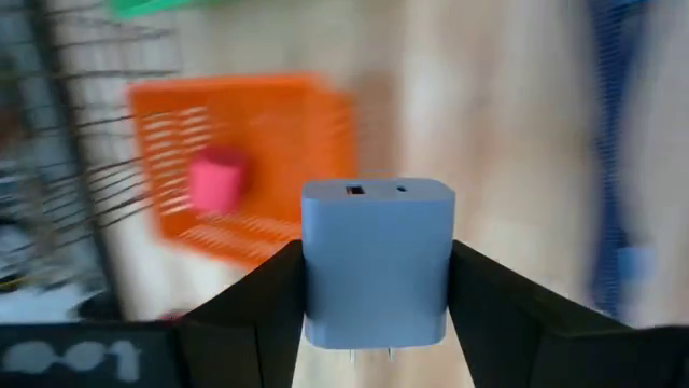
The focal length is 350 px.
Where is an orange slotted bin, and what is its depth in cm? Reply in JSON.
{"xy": [273, 116], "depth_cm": 23.6}
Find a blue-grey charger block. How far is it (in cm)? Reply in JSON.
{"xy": [377, 222], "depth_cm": 8.9}
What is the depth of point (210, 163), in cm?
24.1
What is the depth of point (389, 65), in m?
0.19
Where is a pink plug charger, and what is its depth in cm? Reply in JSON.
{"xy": [219, 163], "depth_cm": 24.3}
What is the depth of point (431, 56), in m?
0.18
